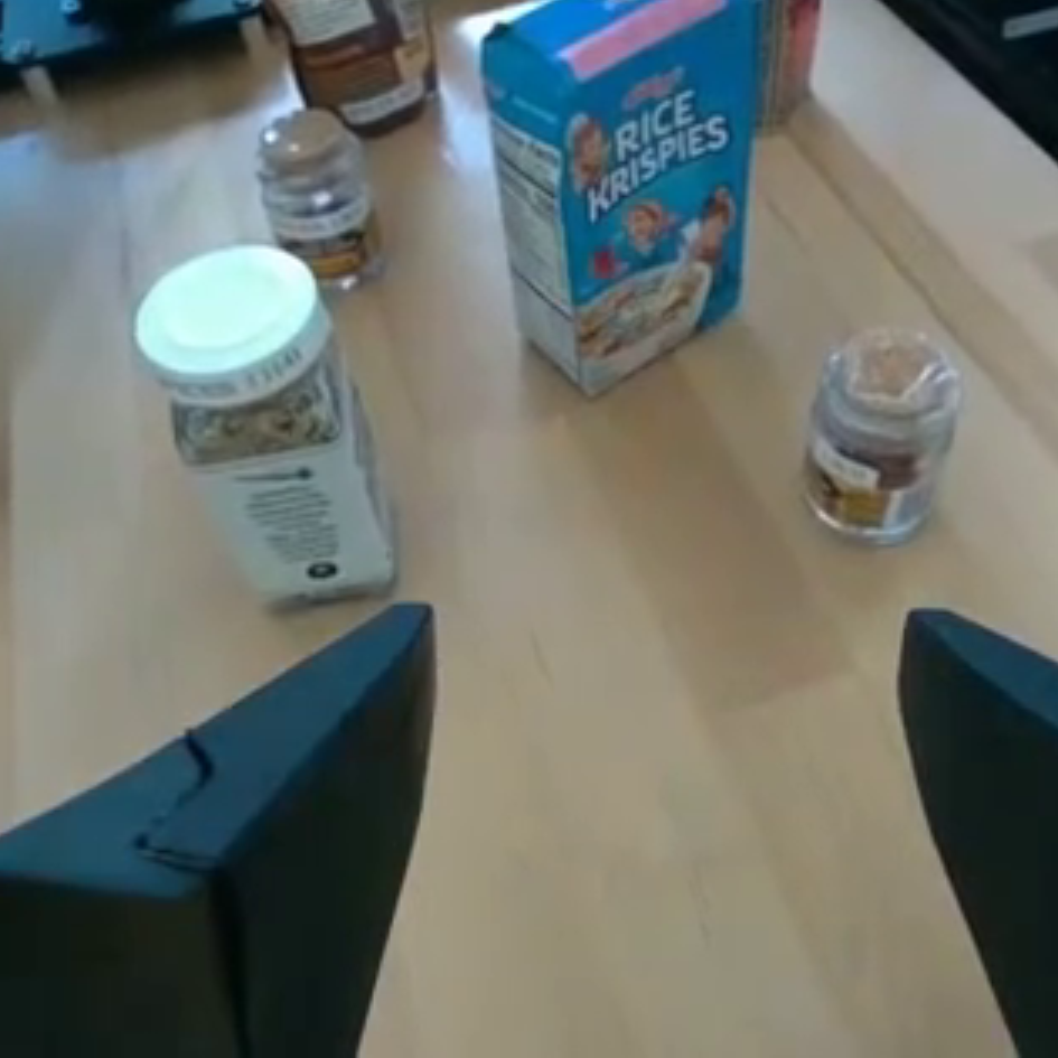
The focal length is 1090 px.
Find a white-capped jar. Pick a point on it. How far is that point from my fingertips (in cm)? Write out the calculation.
Where the fingertips would meet: pixel (664, 654), depth ≈ 11.0 cm
White-capped jar: pixel (236, 340), depth ≈ 25.5 cm
Forward = object depth - fingertip depth = 25.5 - 11.0 = 14.5 cm
Right of the fingertips ≈ -8.7 cm
Down from the fingertips ≈ -4.8 cm
Straight-line distance = sqrt(forward^2 + right^2 + down^2) = sqrt(14.5^2 + (-8.7)^2 + (-4.8)^2) = 17.6 cm
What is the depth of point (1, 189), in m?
0.487
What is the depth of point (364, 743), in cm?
8.2
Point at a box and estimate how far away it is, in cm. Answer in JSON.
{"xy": [616, 72], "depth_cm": 29.6}
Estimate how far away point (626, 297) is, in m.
0.358
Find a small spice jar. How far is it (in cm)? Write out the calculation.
Location: (895, 391)
Edges: (848, 536), (909, 333)
Span in the image = sqrt((909 - 848)^2 + (536 - 333)^2) = 212 px
True span ≈ 6.3 cm
Depth = focal length * true span / span in the image = 1090 * 6.3 / 212 = 32.4 cm
